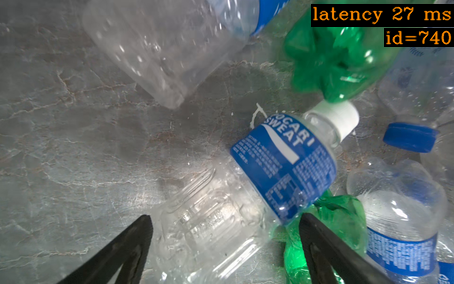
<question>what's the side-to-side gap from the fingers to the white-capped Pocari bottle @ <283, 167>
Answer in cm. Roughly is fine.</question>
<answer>Right: 3 cm</answer>
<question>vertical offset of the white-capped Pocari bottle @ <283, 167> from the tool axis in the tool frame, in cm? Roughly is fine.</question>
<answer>Up: 3 cm</answer>
